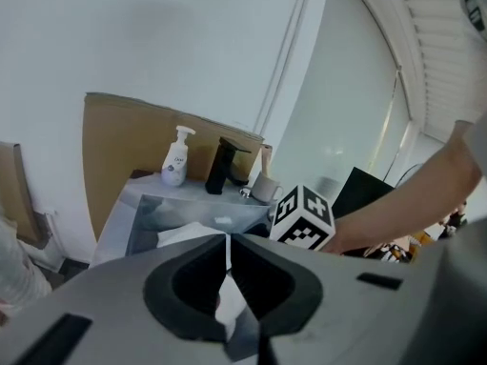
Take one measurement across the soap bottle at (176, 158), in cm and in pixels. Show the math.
True size ≈ 16.7 cm
Edges: (170, 185), (185, 126)
Apparent size = sqrt((185 - 170)^2 + (185 - 126)^2) = 61 px
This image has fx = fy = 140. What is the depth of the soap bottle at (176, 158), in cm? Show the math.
Depth = focal length * true size / apparent size = 140 * 16.7 / 61 = 38.3 cm
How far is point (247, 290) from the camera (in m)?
0.08
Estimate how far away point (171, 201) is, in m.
0.36
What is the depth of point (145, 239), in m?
0.35
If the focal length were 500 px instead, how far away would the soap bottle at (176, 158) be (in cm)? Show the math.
Depth = focal length * true size / apparent size = 500 * 16.7 / 61 = 136.9 cm
